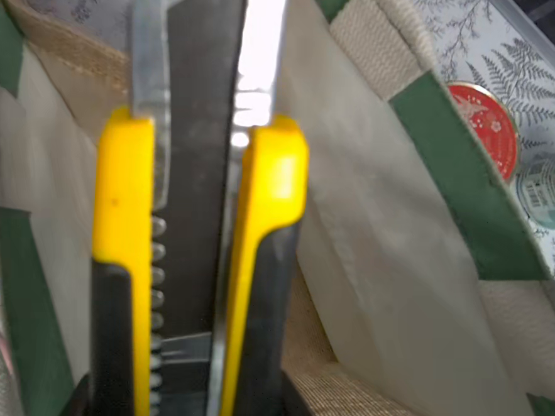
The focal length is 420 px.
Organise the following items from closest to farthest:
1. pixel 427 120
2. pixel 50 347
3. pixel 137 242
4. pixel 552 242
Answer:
pixel 137 242 → pixel 50 347 → pixel 427 120 → pixel 552 242

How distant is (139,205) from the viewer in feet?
0.197

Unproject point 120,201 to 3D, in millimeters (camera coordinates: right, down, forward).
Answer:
(-23, -1, 59)

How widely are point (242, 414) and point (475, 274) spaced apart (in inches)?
5.80

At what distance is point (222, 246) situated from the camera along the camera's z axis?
69mm

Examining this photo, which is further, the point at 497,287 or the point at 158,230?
the point at 497,287

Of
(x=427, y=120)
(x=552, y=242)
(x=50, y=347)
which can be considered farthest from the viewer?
(x=552, y=242)

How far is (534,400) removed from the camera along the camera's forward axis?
0.627ft

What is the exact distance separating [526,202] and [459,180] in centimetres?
32.3

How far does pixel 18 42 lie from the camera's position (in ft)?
0.448

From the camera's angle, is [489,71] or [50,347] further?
[489,71]

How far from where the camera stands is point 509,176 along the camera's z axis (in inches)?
16.66

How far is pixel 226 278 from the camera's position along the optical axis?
7.2 centimetres

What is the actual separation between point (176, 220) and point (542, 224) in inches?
18.45

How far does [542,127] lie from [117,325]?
510mm

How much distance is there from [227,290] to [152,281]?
1.2cm

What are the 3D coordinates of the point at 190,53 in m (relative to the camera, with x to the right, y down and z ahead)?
(-0.013, -0.021, 0.058)

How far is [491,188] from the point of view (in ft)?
0.559

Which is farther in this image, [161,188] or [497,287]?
[497,287]

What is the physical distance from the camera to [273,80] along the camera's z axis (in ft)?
0.205

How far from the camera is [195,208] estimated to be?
0.066 meters

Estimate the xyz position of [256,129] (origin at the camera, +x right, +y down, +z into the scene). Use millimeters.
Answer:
(-3, -11, 63)

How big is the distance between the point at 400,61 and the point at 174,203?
132 mm
